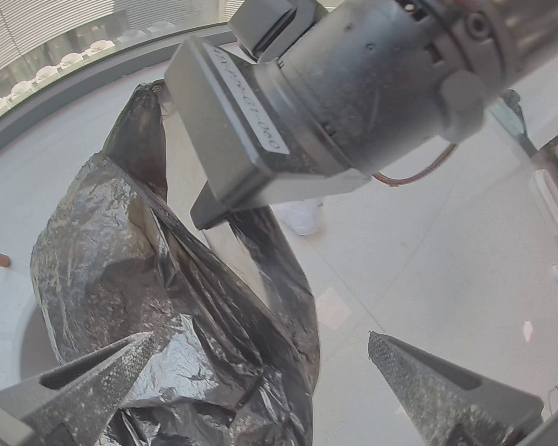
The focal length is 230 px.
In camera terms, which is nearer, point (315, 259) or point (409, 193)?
point (315, 259)

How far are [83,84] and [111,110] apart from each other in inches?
6.23

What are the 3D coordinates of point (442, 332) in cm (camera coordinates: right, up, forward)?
(40.1, -25.8, 45.1)

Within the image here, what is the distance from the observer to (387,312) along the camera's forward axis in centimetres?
44.2

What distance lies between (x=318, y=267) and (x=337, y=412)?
0.283 meters

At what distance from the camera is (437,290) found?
0.493 meters

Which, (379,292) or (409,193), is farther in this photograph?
(409,193)

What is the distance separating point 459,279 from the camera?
1.720 feet

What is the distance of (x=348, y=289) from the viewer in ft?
1.452

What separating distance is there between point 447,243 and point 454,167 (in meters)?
0.361

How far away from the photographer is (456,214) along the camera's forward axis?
2.044ft

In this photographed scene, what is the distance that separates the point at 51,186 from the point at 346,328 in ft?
2.368

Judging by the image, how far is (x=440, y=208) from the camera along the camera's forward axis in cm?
61.1

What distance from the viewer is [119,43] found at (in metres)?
0.511

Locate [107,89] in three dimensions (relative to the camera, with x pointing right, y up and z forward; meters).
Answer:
(-0.517, 0.422, 0.518)

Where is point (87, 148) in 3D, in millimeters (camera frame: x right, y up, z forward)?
(-466, 189, 428)

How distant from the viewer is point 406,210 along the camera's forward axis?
570 mm

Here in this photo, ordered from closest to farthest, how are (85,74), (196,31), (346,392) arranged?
1. (346,392)
2. (85,74)
3. (196,31)

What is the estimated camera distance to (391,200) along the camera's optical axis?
1.872ft

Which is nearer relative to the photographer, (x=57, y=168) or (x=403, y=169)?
(x=57, y=168)

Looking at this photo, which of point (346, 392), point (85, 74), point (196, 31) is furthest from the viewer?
point (196, 31)

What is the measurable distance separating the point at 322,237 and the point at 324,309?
14.7 centimetres

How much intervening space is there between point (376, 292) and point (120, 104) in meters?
0.813
